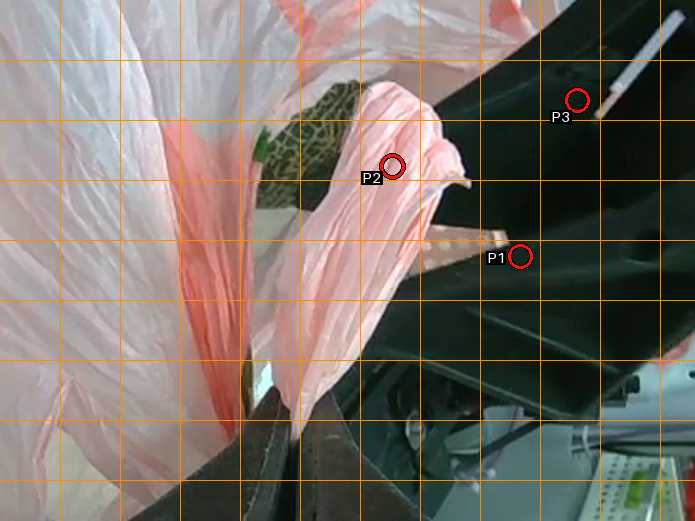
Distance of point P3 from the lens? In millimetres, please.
219
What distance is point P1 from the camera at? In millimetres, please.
183
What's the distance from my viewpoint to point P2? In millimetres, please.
122
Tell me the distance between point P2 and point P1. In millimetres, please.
71
